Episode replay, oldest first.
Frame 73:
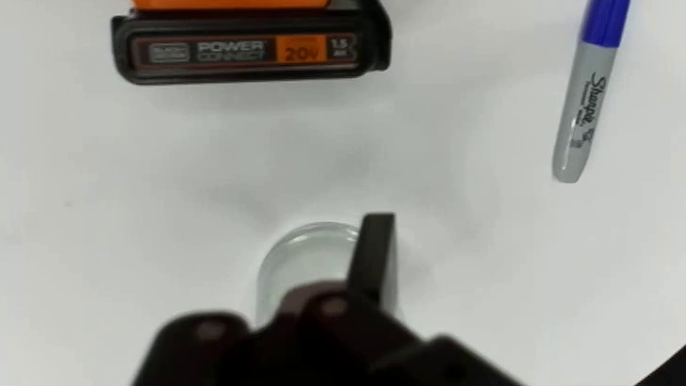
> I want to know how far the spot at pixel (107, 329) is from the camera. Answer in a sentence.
The depth is 16.7 inches.
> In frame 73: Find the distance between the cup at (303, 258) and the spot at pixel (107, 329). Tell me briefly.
Somewhere around 4.8 inches.
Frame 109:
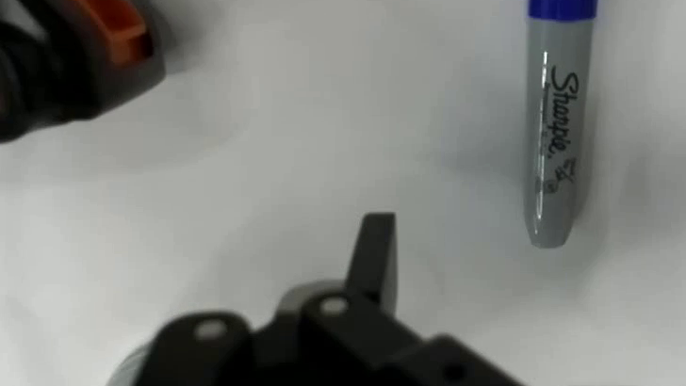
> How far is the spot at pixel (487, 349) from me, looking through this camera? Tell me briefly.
Maybe 10.9 inches.
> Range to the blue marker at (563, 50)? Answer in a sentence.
It's 8.2 inches away.
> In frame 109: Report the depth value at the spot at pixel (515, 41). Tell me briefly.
Around 8.9 inches.
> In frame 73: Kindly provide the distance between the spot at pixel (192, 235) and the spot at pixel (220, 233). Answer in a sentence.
The distance is about 0.6 inches.
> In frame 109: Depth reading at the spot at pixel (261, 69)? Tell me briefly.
Roughly 9.4 inches from the viewpoint.
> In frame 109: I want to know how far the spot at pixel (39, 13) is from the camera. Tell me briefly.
Roughly 6.8 inches from the viewpoint.
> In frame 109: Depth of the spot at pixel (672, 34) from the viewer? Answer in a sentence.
Its depth is about 8.6 inches.
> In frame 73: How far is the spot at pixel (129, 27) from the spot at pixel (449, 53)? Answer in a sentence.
It's about 6.5 inches.
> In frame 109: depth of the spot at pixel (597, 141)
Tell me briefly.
Estimated at 9.3 inches.
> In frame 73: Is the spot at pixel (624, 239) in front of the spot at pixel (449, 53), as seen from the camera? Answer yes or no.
no
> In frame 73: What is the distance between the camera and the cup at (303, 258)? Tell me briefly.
15.7 inches from the camera.
